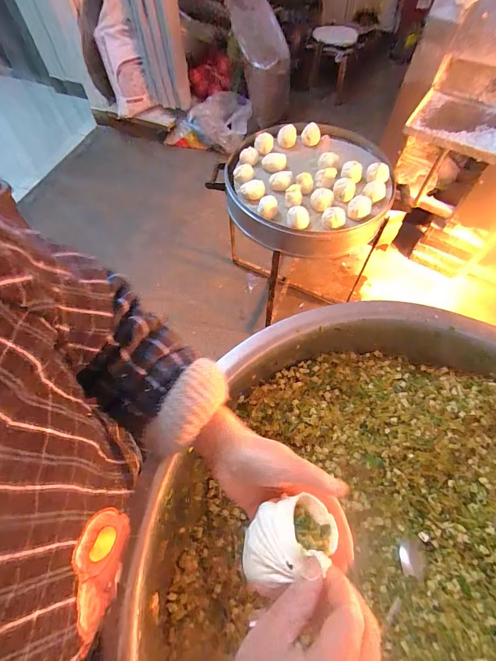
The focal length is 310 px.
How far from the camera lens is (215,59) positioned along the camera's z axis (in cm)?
191.0

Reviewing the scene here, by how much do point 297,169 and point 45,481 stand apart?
3.918 ft

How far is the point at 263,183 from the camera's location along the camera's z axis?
3.269 feet

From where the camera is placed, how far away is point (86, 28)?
1.672 meters

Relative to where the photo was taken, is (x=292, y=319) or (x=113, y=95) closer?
(x=292, y=319)

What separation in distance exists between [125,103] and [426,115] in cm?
174.2

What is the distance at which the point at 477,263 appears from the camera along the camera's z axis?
1.585 metres

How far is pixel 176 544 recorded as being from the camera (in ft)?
1.411

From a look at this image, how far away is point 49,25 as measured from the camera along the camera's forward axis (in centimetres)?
171.9

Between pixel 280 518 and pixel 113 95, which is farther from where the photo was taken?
pixel 113 95

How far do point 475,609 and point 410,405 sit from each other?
28.6 centimetres

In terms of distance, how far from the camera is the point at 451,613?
1.427 ft

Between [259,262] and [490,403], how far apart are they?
116.3cm

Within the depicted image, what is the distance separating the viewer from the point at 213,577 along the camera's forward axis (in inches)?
17.41

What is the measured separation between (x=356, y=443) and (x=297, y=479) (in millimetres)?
306

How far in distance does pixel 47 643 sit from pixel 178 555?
12.36 inches

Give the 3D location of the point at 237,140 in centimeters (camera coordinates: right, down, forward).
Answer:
(-7.0, -121.5, 201.0)

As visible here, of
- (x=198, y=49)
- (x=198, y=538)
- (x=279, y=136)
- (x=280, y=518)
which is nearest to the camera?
(x=280, y=518)

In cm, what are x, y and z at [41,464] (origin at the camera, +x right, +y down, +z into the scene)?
(-10.6, 6.9, 16.2)

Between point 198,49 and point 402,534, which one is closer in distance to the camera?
point 402,534

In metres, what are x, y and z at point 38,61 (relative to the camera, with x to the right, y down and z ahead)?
(-1.271, -1.632, 1.912)

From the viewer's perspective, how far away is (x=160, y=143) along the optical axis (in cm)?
208.5

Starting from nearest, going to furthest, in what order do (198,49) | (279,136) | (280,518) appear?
(280,518)
(279,136)
(198,49)
